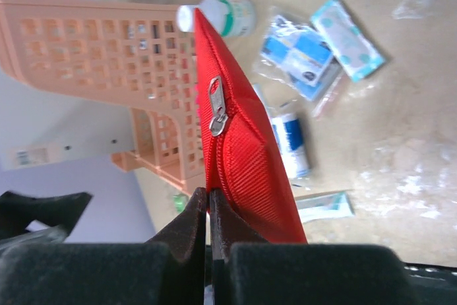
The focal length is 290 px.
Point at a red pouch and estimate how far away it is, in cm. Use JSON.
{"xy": [244, 166], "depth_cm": 13.0}
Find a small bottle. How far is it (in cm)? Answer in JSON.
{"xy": [228, 13], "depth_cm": 34.4}
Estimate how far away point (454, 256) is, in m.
0.28
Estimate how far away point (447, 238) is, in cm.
27.5
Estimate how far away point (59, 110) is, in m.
0.51
